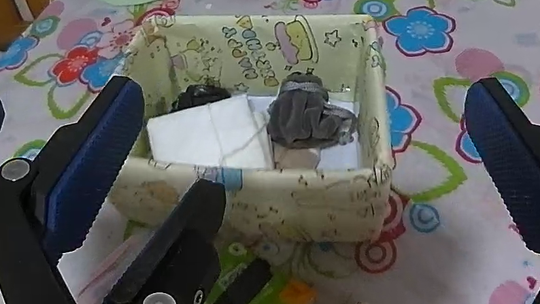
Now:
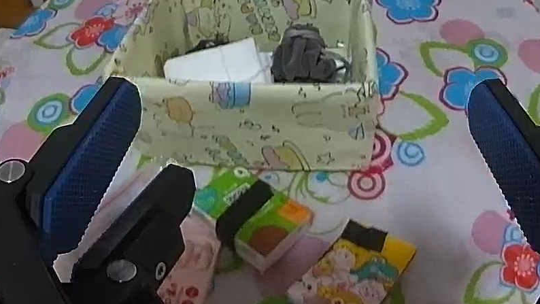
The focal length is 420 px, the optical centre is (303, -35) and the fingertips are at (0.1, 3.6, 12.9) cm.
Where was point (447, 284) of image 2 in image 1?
out of view
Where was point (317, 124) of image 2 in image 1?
[320, 206]
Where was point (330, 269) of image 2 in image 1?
out of view
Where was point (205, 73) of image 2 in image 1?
[191, 142]
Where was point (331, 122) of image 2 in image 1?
[337, 205]
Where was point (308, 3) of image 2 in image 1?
[309, 46]
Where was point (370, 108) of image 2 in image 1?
[381, 190]
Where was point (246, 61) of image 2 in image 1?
[239, 123]
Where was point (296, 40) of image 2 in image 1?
[295, 94]
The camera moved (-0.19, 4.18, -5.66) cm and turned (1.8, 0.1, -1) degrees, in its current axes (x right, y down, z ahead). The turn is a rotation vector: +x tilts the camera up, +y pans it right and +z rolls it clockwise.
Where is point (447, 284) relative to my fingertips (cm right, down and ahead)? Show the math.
Match in image 1: out of view, so can't triangulate
Estimated depth ≈ 20.5 cm
Right of the camera ≈ 9.5 cm
Down from the camera ≈ 21.0 cm
From the fingertips = (right, down, depth) - fingertips = (9.5, 21.0, 20.5) - (0.1, 3.6, 12.9) = (9.4, 17.4, 7.6) cm
Would the fingertips close on that exact spot? no
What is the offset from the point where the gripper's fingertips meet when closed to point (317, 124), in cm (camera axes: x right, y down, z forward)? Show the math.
Match in image 1: (320, 206)
Lens distortion: too large to triangulate
Estimated depth ≈ 27.2 cm
Right of the camera ≈ 0.9 cm
Down from the camera ≈ 10.9 cm
From the fingertips = (right, down, depth) - fingertips = (0.9, 10.9, 27.2) - (0.1, 3.6, 12.9) = (0.8, 7.3, 14.3) cm
Would the fingertips close on that exact spot? no
